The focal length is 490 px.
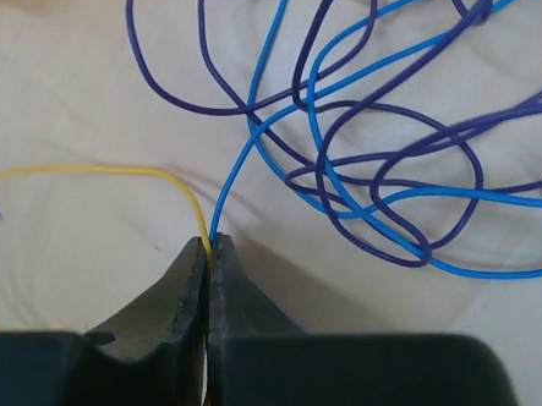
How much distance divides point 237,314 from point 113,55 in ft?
0.403

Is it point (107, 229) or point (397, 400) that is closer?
point (397, 400)

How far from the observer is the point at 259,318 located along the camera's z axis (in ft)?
0.276

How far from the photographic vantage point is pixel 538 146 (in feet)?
0.421

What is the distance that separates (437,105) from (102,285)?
127 millimetres

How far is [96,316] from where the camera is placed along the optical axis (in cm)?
17.4

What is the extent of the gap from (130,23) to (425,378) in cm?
16.2

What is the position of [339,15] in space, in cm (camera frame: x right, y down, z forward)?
(2.0, -5.6, 14.3)

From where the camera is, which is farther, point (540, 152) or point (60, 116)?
point (60, 116)

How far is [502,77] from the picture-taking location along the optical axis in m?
0.130

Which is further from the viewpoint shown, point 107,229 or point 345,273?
point 107,229

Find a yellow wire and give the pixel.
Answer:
(55, 169)

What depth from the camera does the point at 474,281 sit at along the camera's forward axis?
13.4 cm

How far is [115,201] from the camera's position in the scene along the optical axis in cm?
17.0

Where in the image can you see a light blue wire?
(255, 132)

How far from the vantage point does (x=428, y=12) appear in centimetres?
13.5

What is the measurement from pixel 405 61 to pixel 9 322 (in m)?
0.176

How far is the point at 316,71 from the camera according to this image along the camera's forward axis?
13.5 cm

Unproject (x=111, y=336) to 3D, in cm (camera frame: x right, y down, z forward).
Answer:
(-2.4, 2.1, 7.3)
